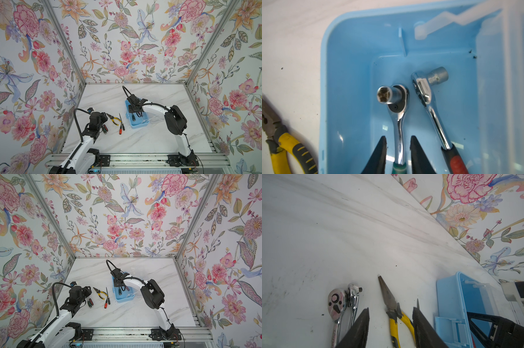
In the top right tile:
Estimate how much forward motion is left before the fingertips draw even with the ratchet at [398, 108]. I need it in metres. 0.033 metres
